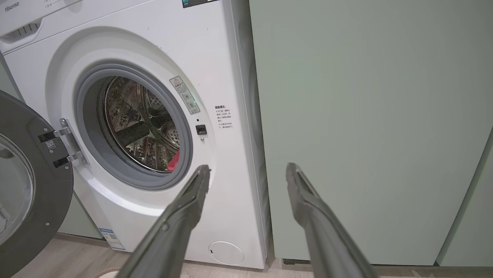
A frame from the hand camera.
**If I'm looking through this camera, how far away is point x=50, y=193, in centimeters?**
45.7

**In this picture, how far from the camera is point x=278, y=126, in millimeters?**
376

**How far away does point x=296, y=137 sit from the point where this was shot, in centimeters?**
37.8

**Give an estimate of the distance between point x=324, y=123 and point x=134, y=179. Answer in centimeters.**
53.4

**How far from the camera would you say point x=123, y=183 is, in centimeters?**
55.6

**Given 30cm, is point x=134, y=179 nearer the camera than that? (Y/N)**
N

